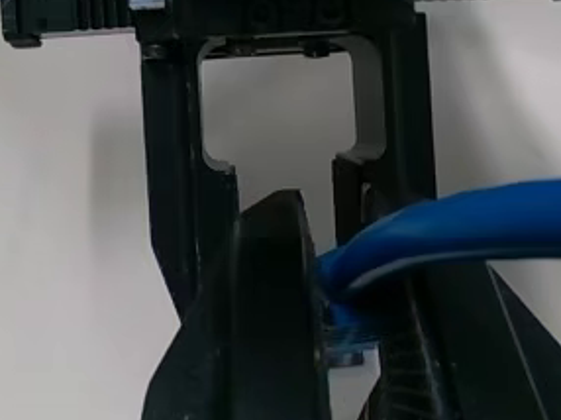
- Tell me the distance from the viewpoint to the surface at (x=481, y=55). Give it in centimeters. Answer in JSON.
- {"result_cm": 19.9}
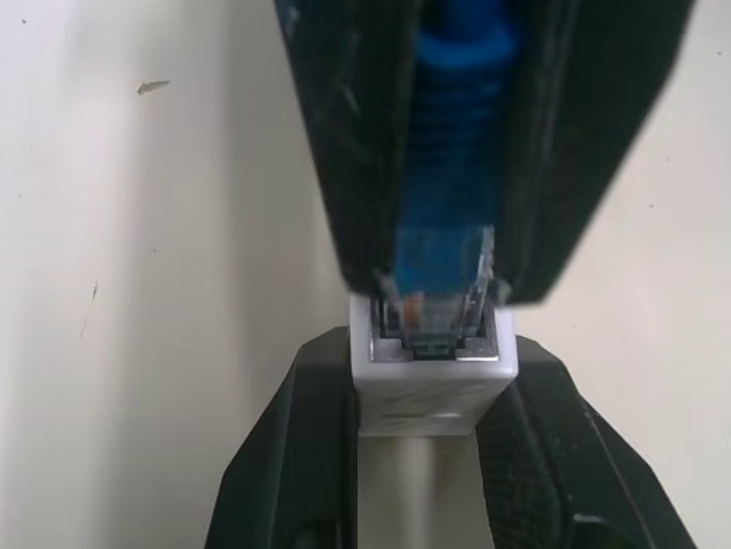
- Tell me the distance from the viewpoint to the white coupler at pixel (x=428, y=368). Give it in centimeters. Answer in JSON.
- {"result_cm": 7.2}
